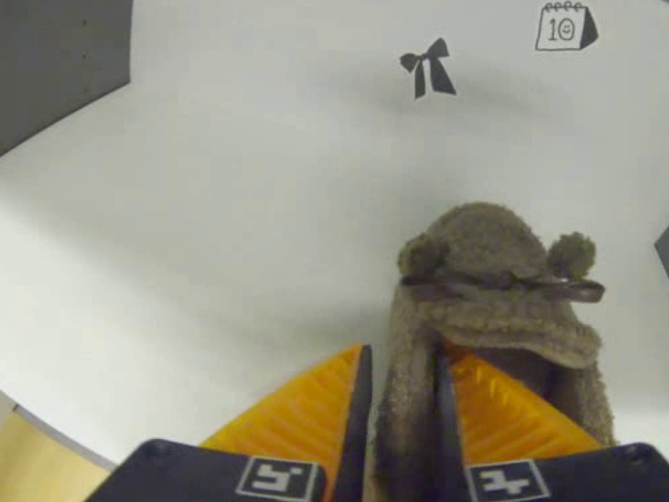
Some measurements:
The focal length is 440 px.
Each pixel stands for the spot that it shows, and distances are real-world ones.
dist point (491, 15) to point (585, 89): 0.08 m
point (491, 15) depth value: 0.21 m
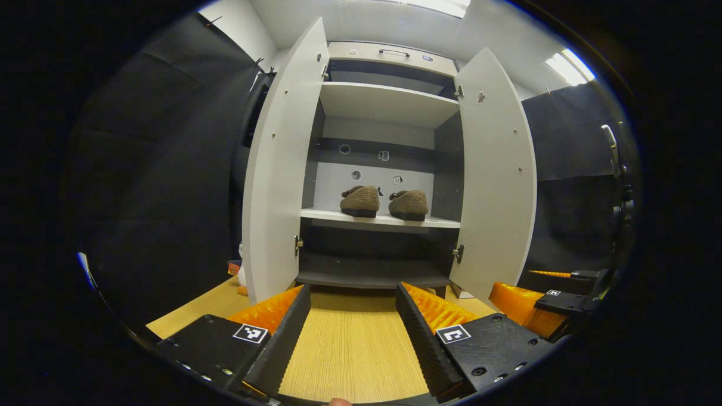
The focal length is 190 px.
dist point (282, 114) to point (224, 237): 0.76 m
point (468, 299) depth value: 0.51 m
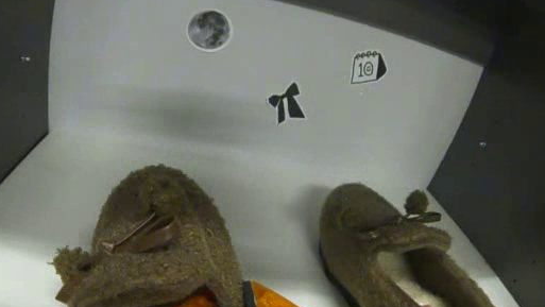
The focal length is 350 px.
dist point (494, 226) to point (306, 157): 0.24 m
point (106, 63) depth value: 0.29 m
